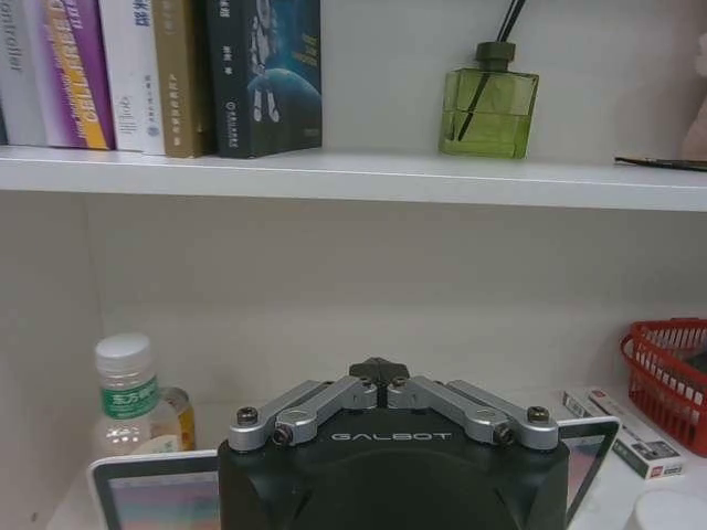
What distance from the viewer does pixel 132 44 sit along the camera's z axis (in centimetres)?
27.7

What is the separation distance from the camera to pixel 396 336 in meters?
0.590

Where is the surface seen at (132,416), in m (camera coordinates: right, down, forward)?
(-0.173, 0.112, 0.335)

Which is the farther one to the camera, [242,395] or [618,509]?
[242,395]

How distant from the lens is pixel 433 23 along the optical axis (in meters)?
0.466

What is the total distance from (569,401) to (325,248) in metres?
0.414

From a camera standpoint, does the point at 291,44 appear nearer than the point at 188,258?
Yes

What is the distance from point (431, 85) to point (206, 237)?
312mm

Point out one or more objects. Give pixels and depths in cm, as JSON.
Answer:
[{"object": "white-capped bottle", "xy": [128, 392], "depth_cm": 32.8}]

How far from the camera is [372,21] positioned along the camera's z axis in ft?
1.494

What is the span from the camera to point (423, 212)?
53.7 centimetres

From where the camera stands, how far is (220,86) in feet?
0.943

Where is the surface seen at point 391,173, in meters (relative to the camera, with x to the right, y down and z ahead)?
(0.023, -0.063, 0.278)

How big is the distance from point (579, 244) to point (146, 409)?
1.800 feet

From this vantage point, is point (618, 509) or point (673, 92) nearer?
point (618, 509)

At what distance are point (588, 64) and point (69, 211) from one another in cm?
59.8

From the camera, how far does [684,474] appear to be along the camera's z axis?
1.670ft

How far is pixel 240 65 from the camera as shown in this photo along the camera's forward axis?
0.285 m
